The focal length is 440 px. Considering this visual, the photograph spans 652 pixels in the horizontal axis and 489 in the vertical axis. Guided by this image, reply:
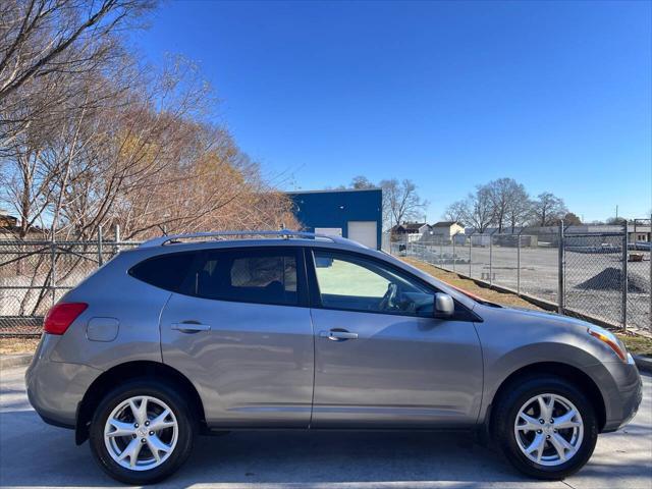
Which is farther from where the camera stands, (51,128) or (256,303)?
(51,128)

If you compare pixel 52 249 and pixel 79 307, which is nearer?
pixel 79 307

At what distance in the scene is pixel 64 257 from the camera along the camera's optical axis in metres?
9.32

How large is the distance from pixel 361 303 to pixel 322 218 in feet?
119

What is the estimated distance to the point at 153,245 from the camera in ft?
11.8

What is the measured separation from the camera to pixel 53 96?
759 centimetres

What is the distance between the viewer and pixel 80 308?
322 cm

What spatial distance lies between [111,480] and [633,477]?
385 centimetres

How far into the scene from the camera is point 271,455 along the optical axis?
12.0 ft

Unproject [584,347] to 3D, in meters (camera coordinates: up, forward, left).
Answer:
(-0.76, 3.25, -1.89)

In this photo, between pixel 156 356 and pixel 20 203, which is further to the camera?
pixel 20 203

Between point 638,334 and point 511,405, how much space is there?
20.3ft

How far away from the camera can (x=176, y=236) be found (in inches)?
146

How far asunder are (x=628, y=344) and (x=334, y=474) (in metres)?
6.01

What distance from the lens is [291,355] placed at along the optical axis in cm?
317

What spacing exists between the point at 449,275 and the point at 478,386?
16.4m

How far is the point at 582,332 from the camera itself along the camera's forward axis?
10.9 ft

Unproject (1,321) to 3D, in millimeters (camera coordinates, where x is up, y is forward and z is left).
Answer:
(-1408, 8125, 5938)

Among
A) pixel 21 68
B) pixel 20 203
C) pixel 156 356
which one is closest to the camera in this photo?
pixel 156 356

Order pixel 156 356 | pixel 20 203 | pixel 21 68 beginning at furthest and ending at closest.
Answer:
pixel 20 203 → pixel 21 68 → pixel 156 356

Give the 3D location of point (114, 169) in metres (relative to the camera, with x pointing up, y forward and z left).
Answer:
(1.59, 9.44, 4.49)

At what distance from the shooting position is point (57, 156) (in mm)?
9320

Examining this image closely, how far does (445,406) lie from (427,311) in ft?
2.29
